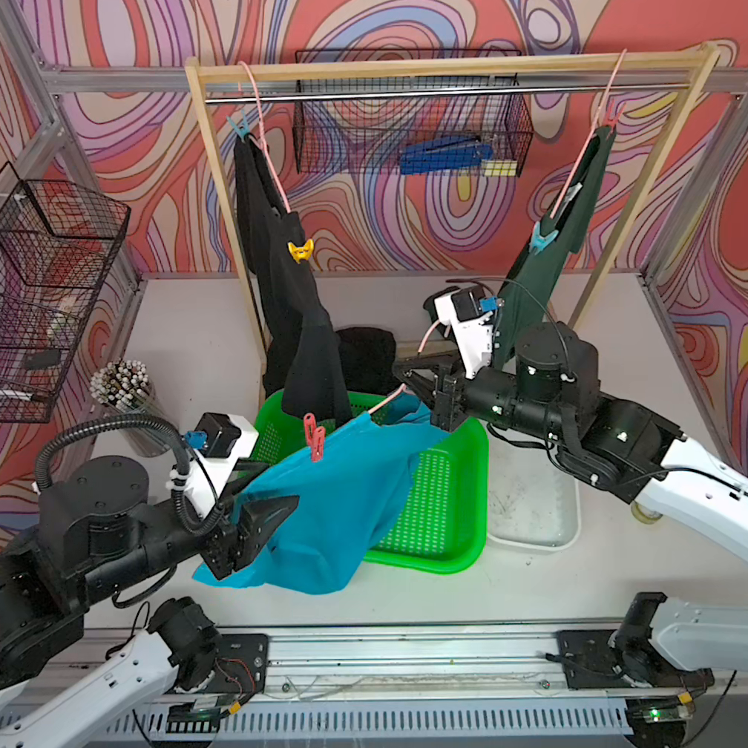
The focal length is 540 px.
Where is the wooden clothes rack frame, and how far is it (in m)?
(199, 72), 0.606 m
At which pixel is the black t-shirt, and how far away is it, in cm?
(309, 366), 68.1 cm
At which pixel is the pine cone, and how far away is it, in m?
(102, 383), 0.823 m
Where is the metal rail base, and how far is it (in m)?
(367, 688), 0.743 m
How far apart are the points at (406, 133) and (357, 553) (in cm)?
73.2
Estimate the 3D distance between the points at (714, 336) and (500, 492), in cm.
53.9
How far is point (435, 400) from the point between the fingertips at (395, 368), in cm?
7.0
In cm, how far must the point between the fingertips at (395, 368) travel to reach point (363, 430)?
8.2
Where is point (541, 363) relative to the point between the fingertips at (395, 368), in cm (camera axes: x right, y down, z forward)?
12.0, -1.7, -17.0
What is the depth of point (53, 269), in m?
0.997
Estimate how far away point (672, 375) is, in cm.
106.7
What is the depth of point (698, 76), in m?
0.642
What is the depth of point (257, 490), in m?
0.565
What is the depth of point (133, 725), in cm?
70.9
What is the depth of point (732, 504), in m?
0.451
